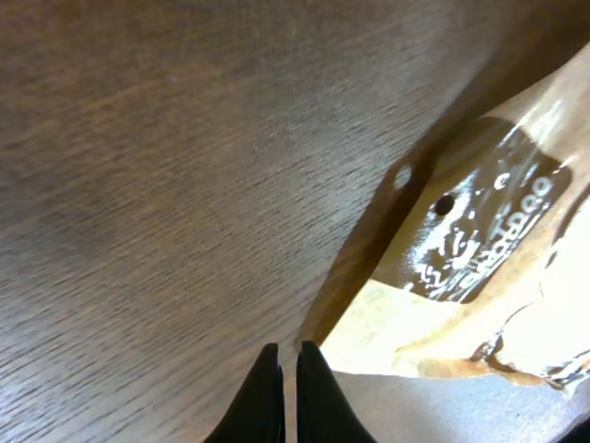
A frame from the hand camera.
point (266, 238) depth: 0.13 m
point (127, 208) range from camera: 0.11 m
range to point (196, 281): 0.12 m
point (266, 238) to point (127, 208) dist: 0.04 m
estimated depth of point (6, 259): 0.10 m
